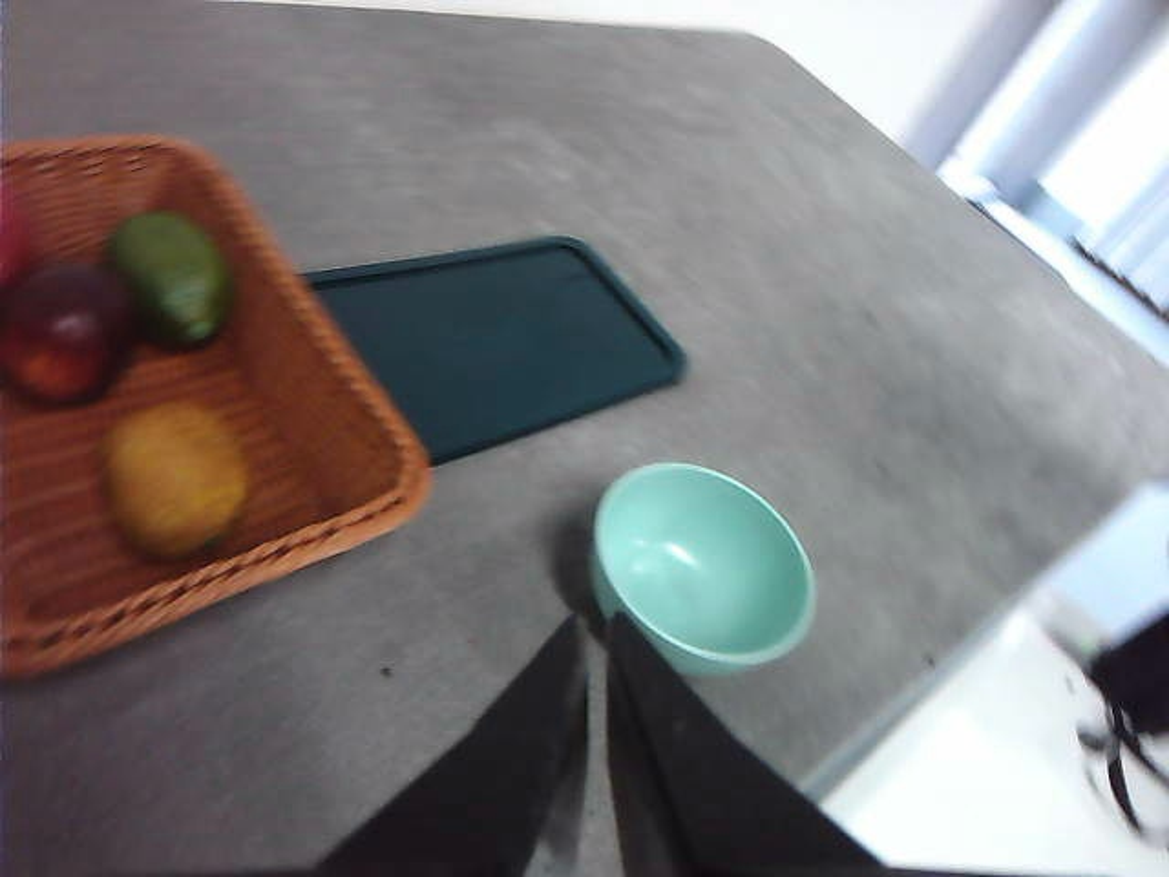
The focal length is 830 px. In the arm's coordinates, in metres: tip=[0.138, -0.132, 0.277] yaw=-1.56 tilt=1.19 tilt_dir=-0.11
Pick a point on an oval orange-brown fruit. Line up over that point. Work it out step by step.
Oval orange-brown fruit: pixel (174, 479)
Where the gripper would land: below the picture
Gap right in the picture: about -0.131 m
Gap up in the picture: about 0.176 m
Picture right, in the arm's axes = (cos(yaw), sin(yaw)) = (cos(-1.56), sin(-1.56)) = (0.011, -1.000)
Picture up, in the arm's axes = (-sin(yaw), cos(yaw)) = (1.000, 0.011)
Move = gap right * picture right + gap up * picture up = -0.131 * (0.011, -1.000) + 0.176 * (1.000, 0.011) = (0.175, 0.133) m
Goal = tip + move = (0.138, -0.132) + (0.175, 0.133) = (0.313, 0.001) m
Distance to move = sqrt(0.175^2 + 0.133^2) = 0.220 m
Lined up to begin with (within 0.02 m)? 0.220 >= 0.02, so no
